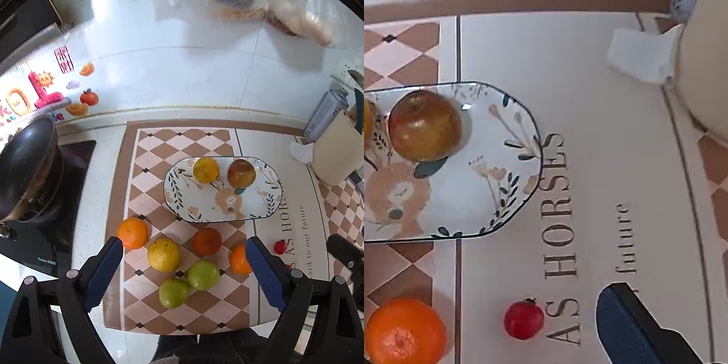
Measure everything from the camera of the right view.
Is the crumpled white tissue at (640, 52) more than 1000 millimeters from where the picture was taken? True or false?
False.
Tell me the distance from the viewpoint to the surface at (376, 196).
363 millimeters.
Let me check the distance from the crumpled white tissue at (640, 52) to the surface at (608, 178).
163 millimeters.
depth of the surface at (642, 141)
421 millimeters.
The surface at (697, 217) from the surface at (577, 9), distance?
286 millimeters.
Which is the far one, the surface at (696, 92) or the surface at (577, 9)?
The surface at (577, 9).
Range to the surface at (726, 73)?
368 millimeters.
